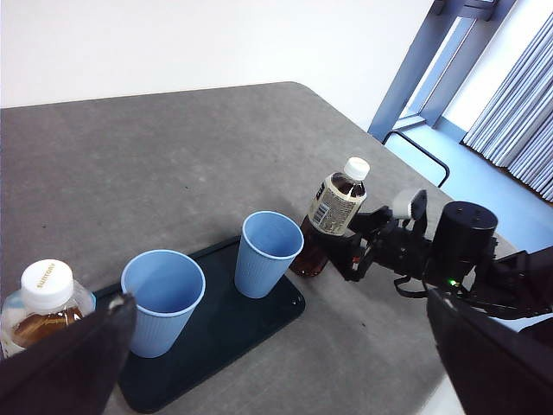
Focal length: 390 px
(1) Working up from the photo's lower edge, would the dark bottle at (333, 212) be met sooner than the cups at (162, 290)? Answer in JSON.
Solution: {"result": "no"}
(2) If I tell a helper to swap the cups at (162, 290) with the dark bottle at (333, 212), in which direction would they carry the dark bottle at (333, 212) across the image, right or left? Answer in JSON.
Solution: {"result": "left"}
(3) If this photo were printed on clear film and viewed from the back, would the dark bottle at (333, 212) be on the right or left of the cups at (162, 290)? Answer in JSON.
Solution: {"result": "left"}
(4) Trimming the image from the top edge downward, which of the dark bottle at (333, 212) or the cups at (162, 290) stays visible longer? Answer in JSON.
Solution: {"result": "the cups"}
